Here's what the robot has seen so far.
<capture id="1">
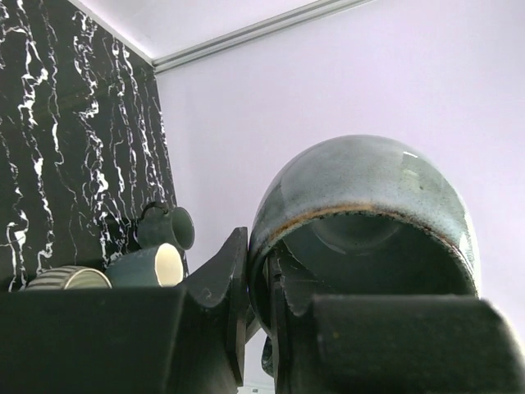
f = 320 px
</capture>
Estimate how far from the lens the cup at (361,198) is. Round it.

11 centimeters

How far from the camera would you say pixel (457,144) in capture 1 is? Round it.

72 centimeters

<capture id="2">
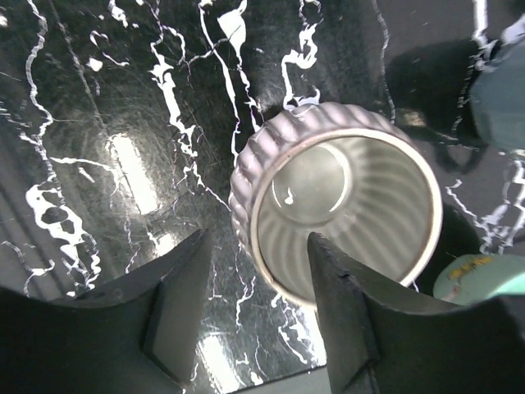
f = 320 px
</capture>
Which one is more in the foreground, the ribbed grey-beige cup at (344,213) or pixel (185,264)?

pixel (185,264)

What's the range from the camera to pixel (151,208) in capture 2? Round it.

21 centimeters

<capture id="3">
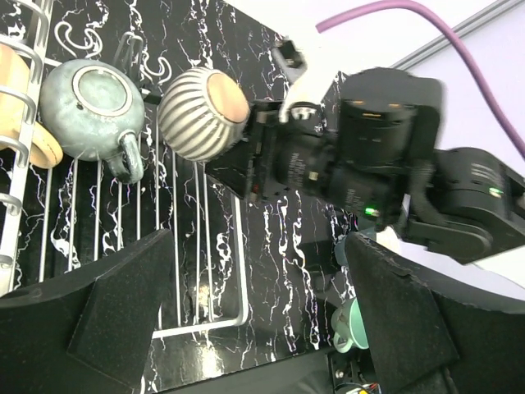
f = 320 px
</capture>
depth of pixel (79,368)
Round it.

7 centimeters

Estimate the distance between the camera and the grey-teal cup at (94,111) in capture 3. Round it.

30 centimeters

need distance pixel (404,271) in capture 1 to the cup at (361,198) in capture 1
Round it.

8 centimeters

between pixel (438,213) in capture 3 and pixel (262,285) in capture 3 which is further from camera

pixel (262,285) in capture 3

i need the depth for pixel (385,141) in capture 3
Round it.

21 centimeters

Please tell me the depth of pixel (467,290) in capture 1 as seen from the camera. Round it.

12 centimeters

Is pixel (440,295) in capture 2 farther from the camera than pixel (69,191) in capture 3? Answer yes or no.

no

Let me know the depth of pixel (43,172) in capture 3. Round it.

37 centimeters

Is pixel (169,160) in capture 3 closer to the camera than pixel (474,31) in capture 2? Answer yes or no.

no

